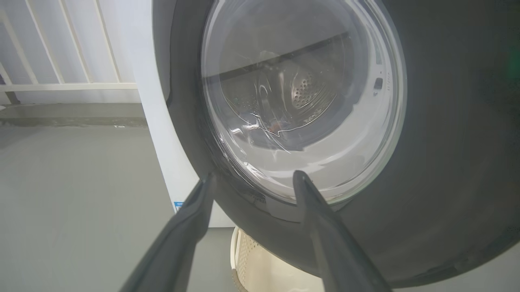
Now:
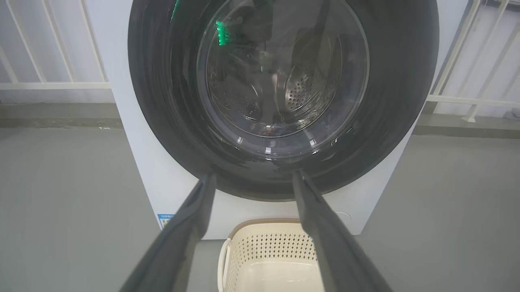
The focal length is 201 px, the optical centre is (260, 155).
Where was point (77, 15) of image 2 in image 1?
[94, 19]
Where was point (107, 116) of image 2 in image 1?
[121, 115]
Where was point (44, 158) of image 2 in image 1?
[64, 154]
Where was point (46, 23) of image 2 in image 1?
[65, 27]
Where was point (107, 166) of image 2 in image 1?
[123, 162]
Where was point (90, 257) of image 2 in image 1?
[112, 243]
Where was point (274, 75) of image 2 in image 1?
[281, 74]
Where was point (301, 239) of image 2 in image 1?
hidden
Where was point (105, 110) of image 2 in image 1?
[119, 109]
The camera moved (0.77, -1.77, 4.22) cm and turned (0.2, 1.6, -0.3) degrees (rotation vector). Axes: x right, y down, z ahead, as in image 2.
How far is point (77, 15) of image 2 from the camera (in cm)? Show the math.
In image 1: (94, 19)
Lens distortion: too large to triangulate
Depth: about 82.1 cm
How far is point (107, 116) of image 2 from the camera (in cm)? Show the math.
In image 1: (121, 115)
Lens distortion: small
Corrected for the turn = (121, 115) rotated by (-0.2, -1.6, 0.3) degrees = (113, 114)
Parallax in x = 113 - 107 = 6 px, too small to triangulate
Depth: about 102.8 cm
